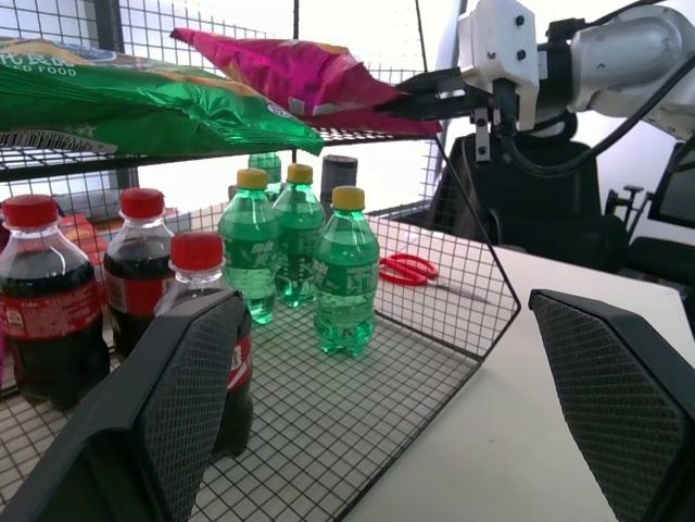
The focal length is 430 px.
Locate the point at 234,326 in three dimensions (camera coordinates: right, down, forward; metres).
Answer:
(-0.025, 0.014, 0.096)

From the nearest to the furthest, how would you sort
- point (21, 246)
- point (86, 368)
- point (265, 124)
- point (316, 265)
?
point (265, 124) < point (21, 246) < point (86, 368) < point (316, 265)

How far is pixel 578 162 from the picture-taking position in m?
0.283

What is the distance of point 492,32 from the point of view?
0.253 m

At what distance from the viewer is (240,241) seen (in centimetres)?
39.5

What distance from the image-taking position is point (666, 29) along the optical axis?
10.73 inches

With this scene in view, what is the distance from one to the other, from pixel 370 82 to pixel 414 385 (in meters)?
0.253

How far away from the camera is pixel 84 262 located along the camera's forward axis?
0.293 meters

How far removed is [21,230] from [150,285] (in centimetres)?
8.7

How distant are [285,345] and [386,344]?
0.103 meters

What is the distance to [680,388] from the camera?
0.061 meters

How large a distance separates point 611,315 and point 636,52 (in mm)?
288

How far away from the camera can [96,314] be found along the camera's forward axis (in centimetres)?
30.6

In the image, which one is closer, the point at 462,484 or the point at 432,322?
the point at 462,484

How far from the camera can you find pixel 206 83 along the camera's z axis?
180mm

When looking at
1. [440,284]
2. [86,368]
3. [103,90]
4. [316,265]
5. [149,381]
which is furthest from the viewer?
[440,284]

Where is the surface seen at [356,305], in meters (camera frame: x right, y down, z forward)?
(0.010, 0.036, 0.385)

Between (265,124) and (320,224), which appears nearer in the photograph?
(265,124)

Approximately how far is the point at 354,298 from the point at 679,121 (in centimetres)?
27.9

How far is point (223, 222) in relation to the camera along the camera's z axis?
1.315ft

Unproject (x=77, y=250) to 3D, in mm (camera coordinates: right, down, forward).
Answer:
(-186, -10, 295)

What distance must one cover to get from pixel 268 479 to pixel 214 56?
31.7 cm
